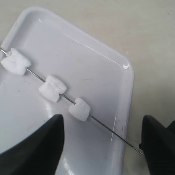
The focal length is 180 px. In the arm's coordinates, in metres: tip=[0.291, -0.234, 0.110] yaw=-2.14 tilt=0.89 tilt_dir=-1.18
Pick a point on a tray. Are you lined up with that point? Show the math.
Tray: at (126, 83)
Going straight down, the gripper lands at: (45, 133)
Offset right in the image ≈ 0.125 m
Offset up in the image ≈ 0.081 m
Image right, in the arm's axes = (cos(yaw), sin(yaw)) = (cos(-2.14), sin(-2.14)) = (-0.539, -0.842)
Image up, in the arm's axes = (-sin(yaw), cos(yaw)) = (0.842, -0.539)
Move = offset right · image right + offset up · image up = 0.125 · (-0.539, -0.842) + 0.081 · (0.842, -0.539) = (0.001, -0.149) m
Goal = tip + move = (0.291, -0.234) + (0.001, -0.149) = (0.292, -0.383) m
Distance to move = √(0.001² + (-0.149)²) = 0.149 m
Lined up (within 0.02 m)? 0.149 ≥ 0.02, so no
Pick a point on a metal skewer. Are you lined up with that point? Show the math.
Metal skewer: at (111, 130)
Going straight down, the gripper lands at: (45, 133)
Offset right in the image ≈ 0.092 m
Offset up in the image ≈ 0.005 m
Image right, in the arm's axes = (cos(yaw), sin(yaw)) = (cos(-2.14), sin(-2.14)) = (-0.539, -0.842)
Image up, in the arm's axes = (-sin(yaw), cos(yaw)) = (0.842, -0.539)
Move = offset right · image right + offset up · image up = 0.092 · (-0.539, -0.842) + 0.005 · (0.842, -0.539) = (-0.045, -0.080) m
Goal = tip + move = (0.291, -0.234) + (-0.045, -0.080) = (0.246, -0.314) m
Distance to move = √((-0.045)² + (-0.080)²) = 0.092 m
Lined up (within 0.02 m)? 0.092 ≥ 0.02, so no
